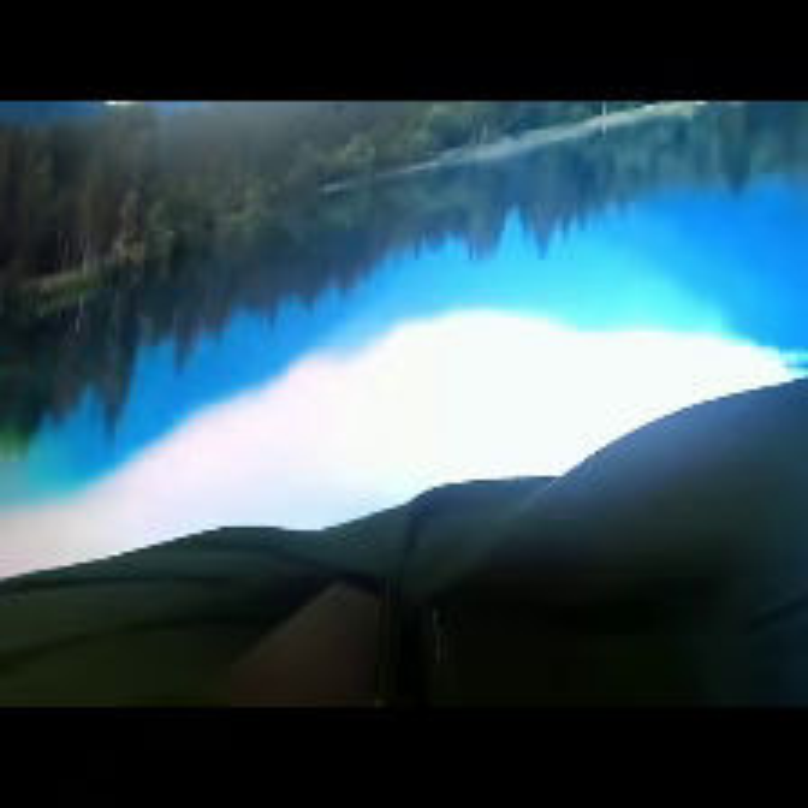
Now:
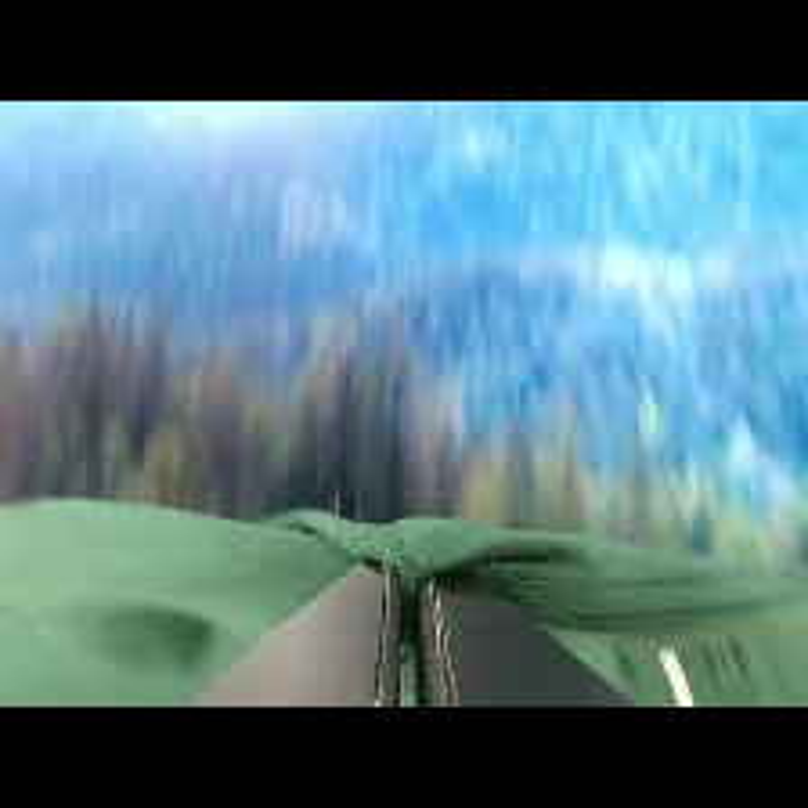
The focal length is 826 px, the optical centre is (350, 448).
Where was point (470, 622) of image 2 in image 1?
on the gripper
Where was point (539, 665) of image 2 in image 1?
on the gripper
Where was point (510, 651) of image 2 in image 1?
on the gripper
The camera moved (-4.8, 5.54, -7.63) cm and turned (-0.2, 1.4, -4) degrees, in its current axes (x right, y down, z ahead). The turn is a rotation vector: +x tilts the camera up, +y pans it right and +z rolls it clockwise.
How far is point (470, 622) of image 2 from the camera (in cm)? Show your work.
Same point in image 1: it moves with the camera, so can't triangulate
Depth ≈ 12.4 cm
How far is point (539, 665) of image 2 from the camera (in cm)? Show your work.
Same point in image 1: it moves with the camera, so can't triangulate
Depth ≈ 10.9 cm
